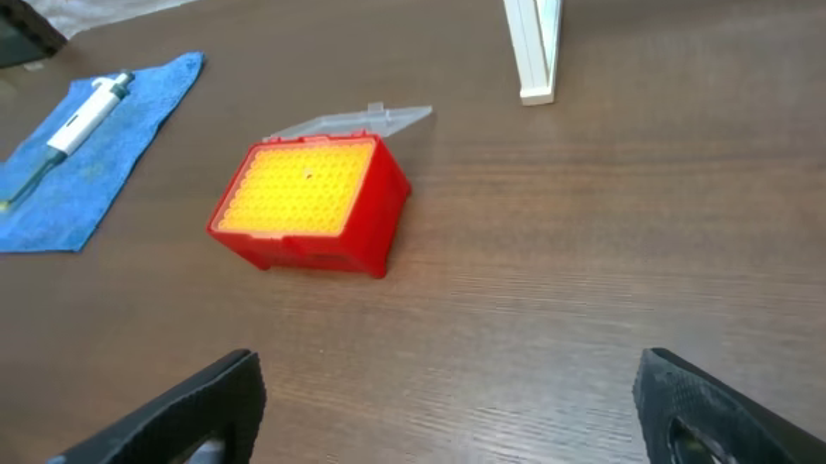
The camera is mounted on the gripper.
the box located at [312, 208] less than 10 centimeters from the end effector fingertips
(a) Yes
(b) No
(b)
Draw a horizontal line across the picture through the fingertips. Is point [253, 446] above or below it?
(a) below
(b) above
(a)
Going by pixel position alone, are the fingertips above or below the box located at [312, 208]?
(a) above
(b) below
(b)
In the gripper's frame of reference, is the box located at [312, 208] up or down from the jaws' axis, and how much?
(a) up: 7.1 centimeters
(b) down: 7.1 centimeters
(b)
